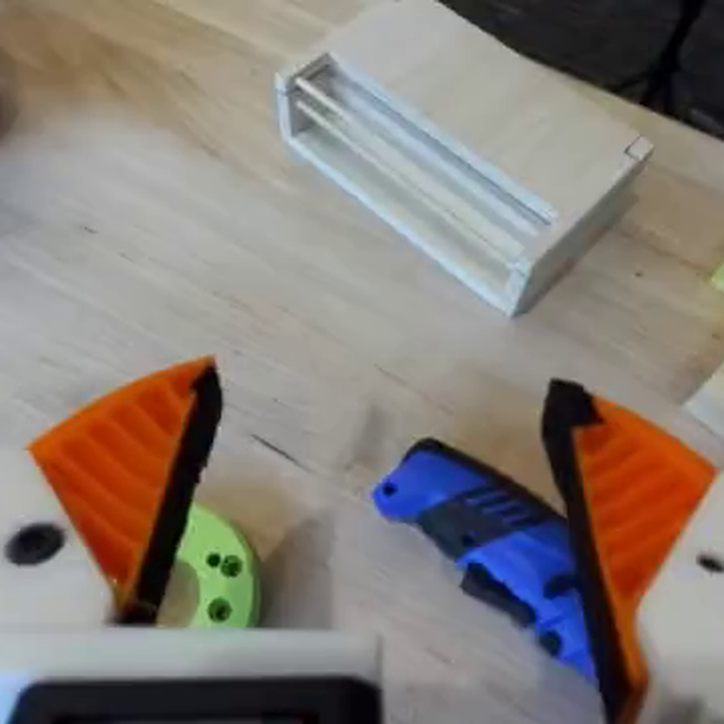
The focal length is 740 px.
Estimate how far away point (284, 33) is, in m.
0.50
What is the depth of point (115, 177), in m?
0.45
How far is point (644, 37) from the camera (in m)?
1.76
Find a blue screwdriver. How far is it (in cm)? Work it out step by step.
Location: (489, 541)
Edges: (476, 599), (547, 506)
Span in the image = √((547 - 476)² + (599 - 506)²) = 117 px
Physical span ≈ 5.2 cm
Depth = focal length · physical span / span in the image = 740 · 5.2 / 117 = 32.9 cm
